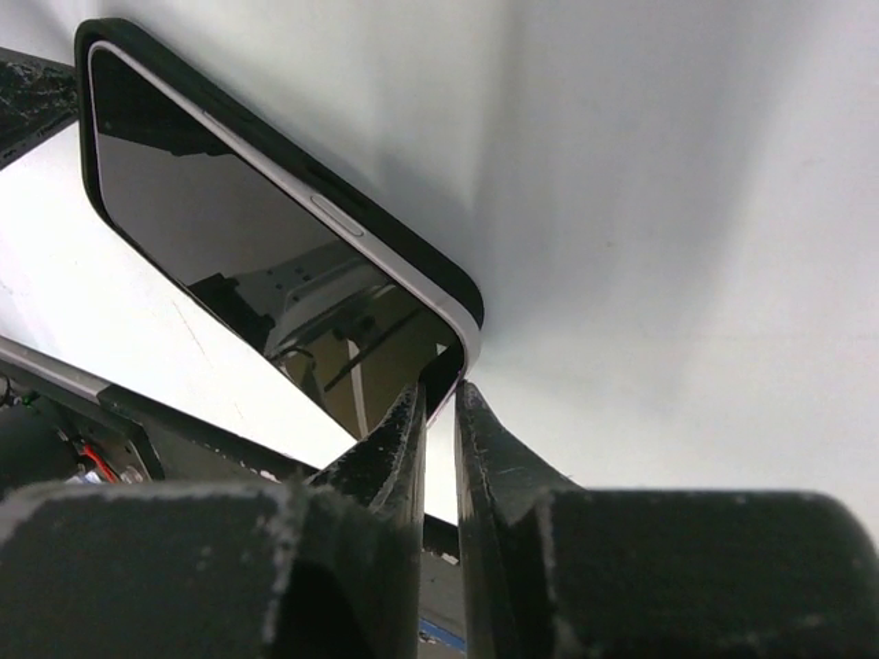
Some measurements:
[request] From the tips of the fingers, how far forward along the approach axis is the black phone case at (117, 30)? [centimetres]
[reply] Around 8.5cm forward.
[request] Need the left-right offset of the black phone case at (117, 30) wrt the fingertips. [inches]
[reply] Just about 3.7in to the left.
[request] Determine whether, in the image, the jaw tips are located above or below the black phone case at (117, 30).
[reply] In the image, the jaw tips are below the black phone case at (117, 30).
